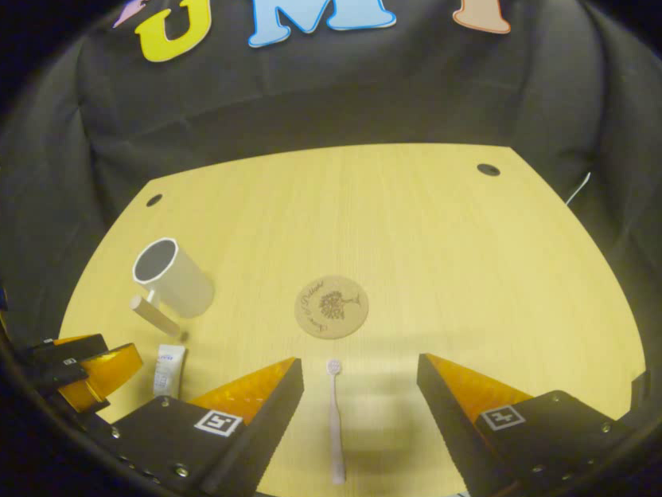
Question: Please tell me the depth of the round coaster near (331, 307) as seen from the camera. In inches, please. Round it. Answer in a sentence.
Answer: In camera coordinates, the round coaster near (331, 307) has a depth of 12 inches.

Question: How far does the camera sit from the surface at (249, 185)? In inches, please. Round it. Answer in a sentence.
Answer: The surface at (249, 185) appears at a camera distance of 23 inches.

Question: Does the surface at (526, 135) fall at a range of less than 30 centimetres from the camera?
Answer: No

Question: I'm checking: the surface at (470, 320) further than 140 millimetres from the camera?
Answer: Yes

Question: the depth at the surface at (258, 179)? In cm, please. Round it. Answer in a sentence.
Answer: The camera is separated from the surface at (258, 179) by 60 centimetres.

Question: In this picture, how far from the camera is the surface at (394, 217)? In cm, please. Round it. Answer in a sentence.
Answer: The camera is separated from the surface at (394, 217) by 42 centimetres.

